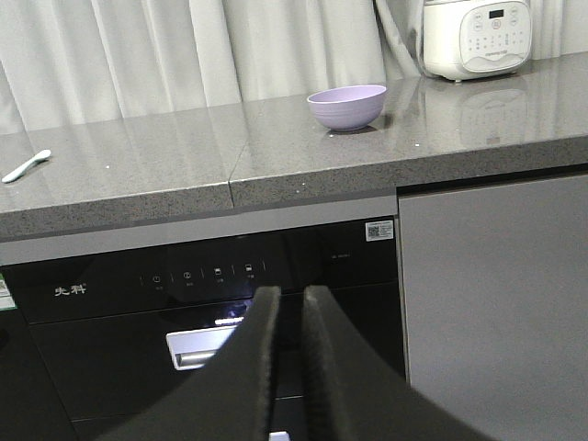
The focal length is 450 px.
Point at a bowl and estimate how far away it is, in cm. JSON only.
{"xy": [344, 109], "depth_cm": 71.6}
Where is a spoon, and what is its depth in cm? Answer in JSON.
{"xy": [43, 155], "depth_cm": 88.3}
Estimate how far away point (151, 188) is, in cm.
63.6
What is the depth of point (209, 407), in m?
0.07
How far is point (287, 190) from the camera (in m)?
0.62
